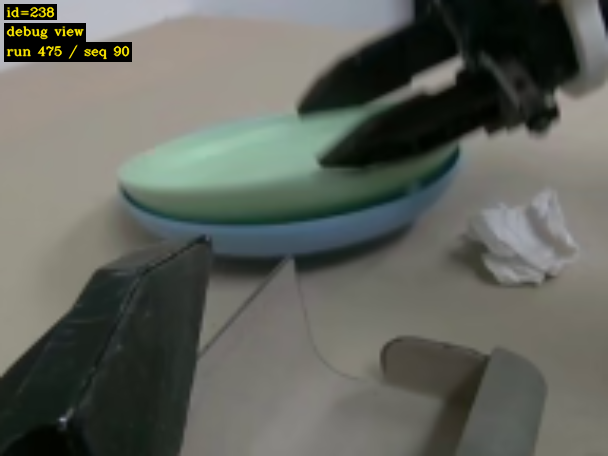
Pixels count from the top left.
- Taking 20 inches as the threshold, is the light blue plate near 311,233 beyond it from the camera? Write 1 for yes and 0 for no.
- 0
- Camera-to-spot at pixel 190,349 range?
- The photo places the spot at pixel 190,349 at a depth of 3.7 inches.
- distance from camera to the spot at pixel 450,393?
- From where the picture was taken, the spot at pixel 450,393 is about 8.5 inches away.
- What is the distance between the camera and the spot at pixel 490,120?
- The z-distance from the camera to the spot at pixel 490,120 is 9.3 inches.
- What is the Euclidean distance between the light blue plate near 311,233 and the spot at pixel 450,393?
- The estimated distance from the spot at pixel 450,393 to the light blue plate near 311,233 is 3.6 inches.
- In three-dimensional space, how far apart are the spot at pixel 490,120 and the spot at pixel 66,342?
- The segment joining the spot at pixel 490,120 and the spot at pixel 66,342 has a length of 8.0 inches.
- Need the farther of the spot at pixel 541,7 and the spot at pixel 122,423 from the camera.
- Depth comparison of the spot at pixel 541,7 and the spot at pixel 122,423: the farther is the spot at pixel 541,7.
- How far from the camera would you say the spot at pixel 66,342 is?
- The depth of the spot at pixel 66,342 is 2.7 inches.
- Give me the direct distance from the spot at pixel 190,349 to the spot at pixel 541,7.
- The segment joining the spot at pixel 190,349 and the spot at pixel 541,7 has a length of 7.0 inches.
